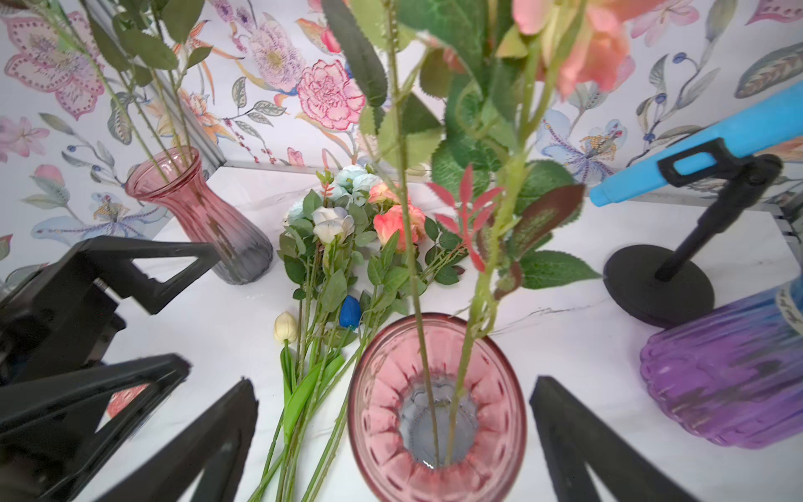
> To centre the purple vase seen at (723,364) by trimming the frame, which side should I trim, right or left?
Left.
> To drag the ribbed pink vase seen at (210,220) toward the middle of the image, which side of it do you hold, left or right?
Right.
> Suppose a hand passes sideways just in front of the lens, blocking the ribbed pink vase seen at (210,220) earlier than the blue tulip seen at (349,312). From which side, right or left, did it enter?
Left.
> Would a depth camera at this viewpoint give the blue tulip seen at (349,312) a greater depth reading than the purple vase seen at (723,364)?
Yes.
